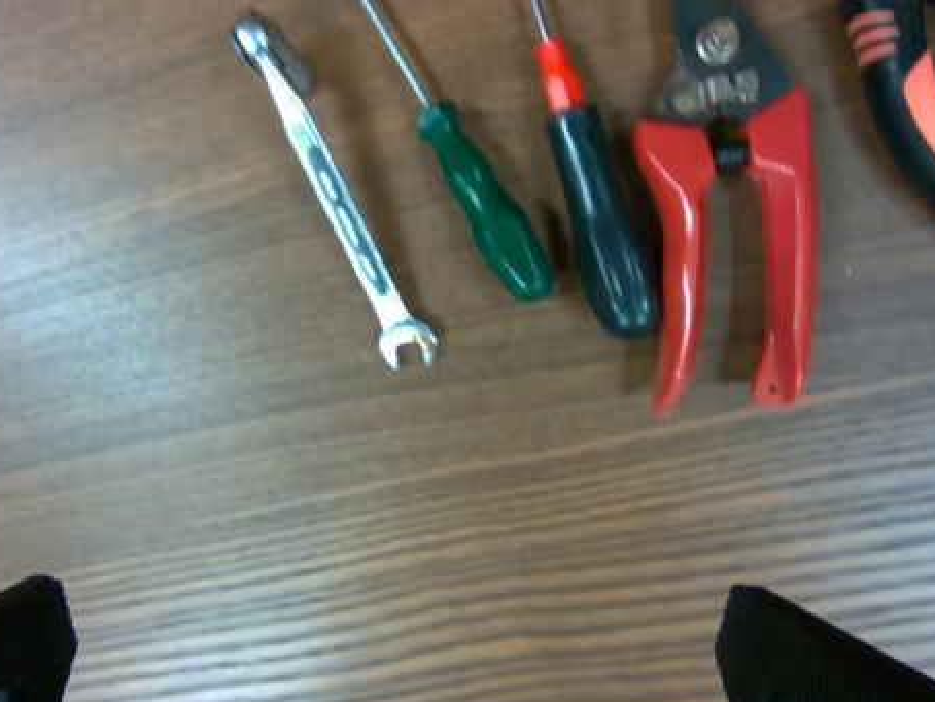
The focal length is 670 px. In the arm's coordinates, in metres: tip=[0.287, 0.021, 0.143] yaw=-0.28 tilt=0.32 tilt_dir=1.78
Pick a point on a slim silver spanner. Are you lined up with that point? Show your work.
Slim silver spanner: at (264, 48)
Spot straight below the gripper: (461, 403)
Gap right in the image ≈ -0.062 m
Gap up in the image ≈ 0.117 m
Image right, in the arm's axes = (cos(yaw), sin(yaw)) = (cos(-0.28), sin(-0.28)) = (0.961, -0.276)
Image up, in the arm's axes = (-sin(yaw), cos(yaw)) = (0.276, 0.961)
Move = gap right × image right + gap up × image up = -0.062 × (0.961, -0.276) + 0.117 × (0.276, 0.961) = (-0.027, 0.130) m
Goal = tip + move = (0.287, 0.021) + (-0.027, 0.130) = (0.260, 0.151) m
Distance to move = √((-0.027)² + 0.130²) = 0.133 m
Lined up (within 0.02 m)? 0.133 ≥ 0.02, so no
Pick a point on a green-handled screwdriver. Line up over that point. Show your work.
Green-handled screwdriver: at (511, 250)
Spot straight below the gripper: (461, 403)
Gap right in the image ≈ 0.017 m
Gap up in the image ≈ 0.055 m
Image right, in the arm's axes = (cos(yaw), sin(yaw)) = (cos(-0.28), sin(-0.28)) = (0.961, -0.276)
Image up, in the arm's axes = (-sin(yaw), cos(yaw)) = (0.276, 0.961)
Move = gap right × image right + gap up × image up = 0.017 × (0.961, -0.276) + 0.055 × (0.276, 0.961) = (0.032, 0.048) m
Goal = tip + move = (0.287, 0.021) + (0.032, 0.048) = (0.319, 0.069) m
Distance to move = √(0.032² + 0.048²) = 0.058 m
Lined up before moving (within 0.02 m)? 0.058 ≥ 0.02, so no
